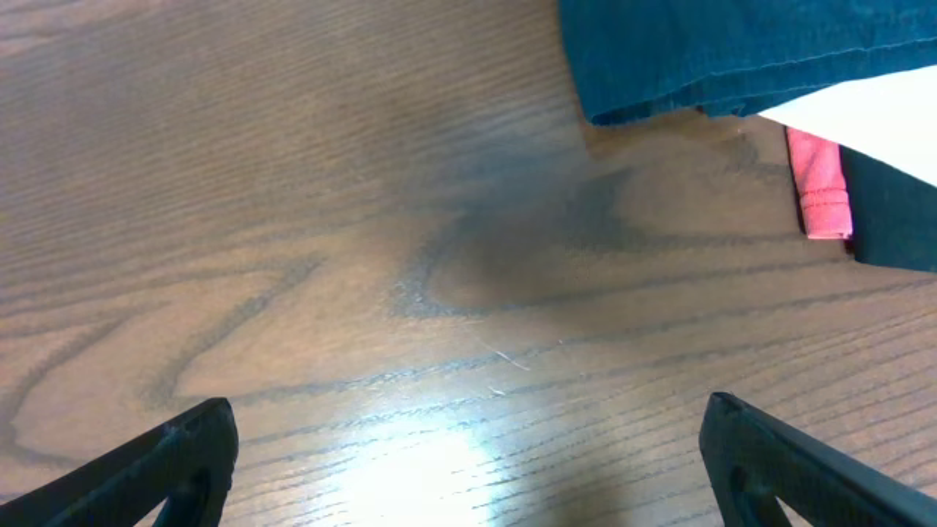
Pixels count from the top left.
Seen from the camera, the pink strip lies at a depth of 0.205 metres.
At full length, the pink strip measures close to 0.047 metres.
